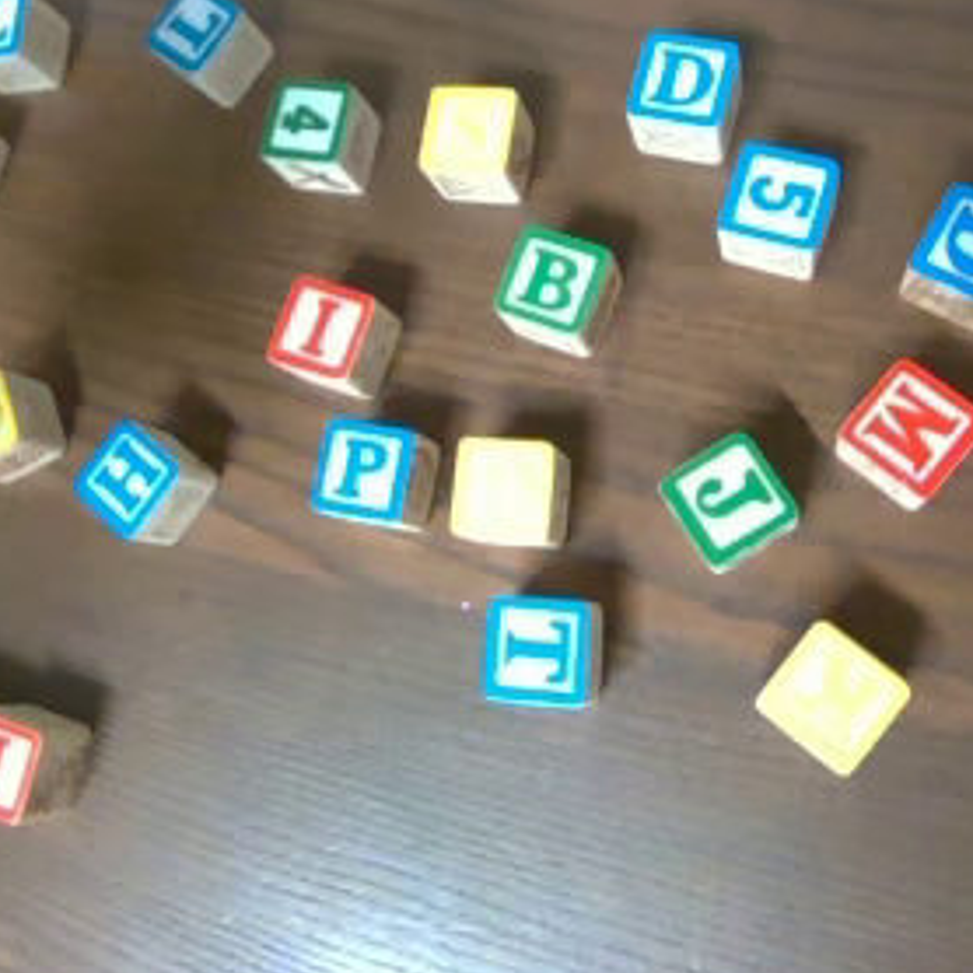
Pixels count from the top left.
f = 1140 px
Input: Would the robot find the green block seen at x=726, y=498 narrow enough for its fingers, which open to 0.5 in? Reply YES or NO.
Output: NO
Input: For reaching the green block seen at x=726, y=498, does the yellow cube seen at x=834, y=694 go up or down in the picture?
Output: up
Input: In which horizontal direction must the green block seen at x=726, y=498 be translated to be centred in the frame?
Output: left
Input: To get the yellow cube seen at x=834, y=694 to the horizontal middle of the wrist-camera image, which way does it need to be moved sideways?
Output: left
